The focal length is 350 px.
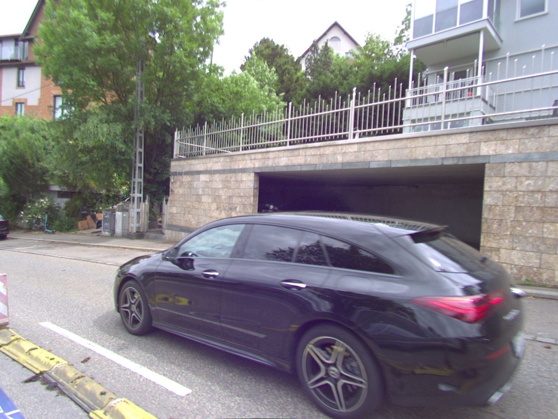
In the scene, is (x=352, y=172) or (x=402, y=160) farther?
(x=352, y=172)

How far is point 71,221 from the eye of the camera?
63.3 feet

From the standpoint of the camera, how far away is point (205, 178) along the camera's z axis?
12810 mm

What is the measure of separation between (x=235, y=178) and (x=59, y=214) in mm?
13590

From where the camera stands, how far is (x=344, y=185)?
17494 millimetres

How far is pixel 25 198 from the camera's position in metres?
21.5

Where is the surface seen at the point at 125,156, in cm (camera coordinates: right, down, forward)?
(-614, -204, 1353)

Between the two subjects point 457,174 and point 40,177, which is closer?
point 457,174

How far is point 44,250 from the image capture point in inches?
498

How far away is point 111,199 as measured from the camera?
2249 cm

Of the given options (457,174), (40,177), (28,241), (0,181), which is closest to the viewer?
(457,174)

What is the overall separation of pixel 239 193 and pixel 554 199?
8.02 metres

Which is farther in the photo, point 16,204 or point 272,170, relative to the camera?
point 16,204

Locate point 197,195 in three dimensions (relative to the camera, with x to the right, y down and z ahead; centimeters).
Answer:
(-310, -53, 1310)

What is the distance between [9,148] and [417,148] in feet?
70.2

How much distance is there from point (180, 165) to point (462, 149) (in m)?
10.3

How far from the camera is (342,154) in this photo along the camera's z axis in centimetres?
882

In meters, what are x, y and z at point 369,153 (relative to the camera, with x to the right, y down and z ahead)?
(2.13, -1.29, 8.36)

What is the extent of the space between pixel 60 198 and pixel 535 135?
22.3 m

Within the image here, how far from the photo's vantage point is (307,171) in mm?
10522

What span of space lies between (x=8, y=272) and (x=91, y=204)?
13.2 metres

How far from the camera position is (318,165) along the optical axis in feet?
30.3

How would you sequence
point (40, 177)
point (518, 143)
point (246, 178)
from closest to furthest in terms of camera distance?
1. point (518, 143)
2. point (246, 178)
3. point (40, 177)
